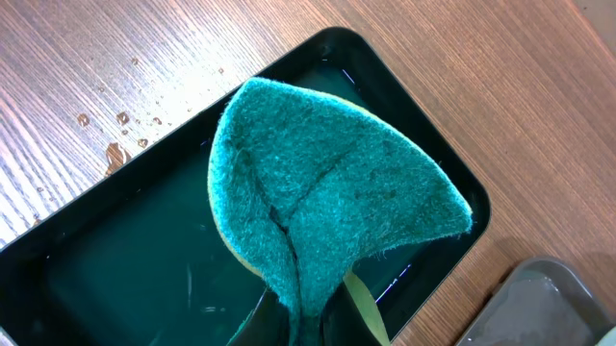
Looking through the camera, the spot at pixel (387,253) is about 0.244 m away.
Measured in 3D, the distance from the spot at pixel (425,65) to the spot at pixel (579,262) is 0.236 m.
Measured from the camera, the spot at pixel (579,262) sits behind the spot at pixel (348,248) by 0.209 m.
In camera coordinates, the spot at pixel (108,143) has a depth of 0.213 m.
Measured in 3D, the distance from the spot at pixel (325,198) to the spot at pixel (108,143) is 0.194 m.
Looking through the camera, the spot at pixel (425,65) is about 0.289 m away.
